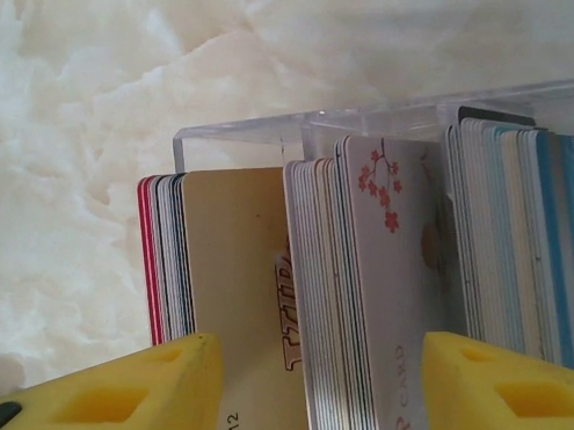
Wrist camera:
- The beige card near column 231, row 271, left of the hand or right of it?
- left
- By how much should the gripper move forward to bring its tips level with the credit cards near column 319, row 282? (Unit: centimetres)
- roughly 1.1 centimetres
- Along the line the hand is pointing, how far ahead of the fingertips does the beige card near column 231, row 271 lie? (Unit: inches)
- roughly 0.7 inches
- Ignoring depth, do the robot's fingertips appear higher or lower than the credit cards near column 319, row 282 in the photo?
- lower
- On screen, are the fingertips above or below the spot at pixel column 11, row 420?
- above
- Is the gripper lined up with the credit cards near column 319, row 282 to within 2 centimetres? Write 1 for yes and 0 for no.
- 1
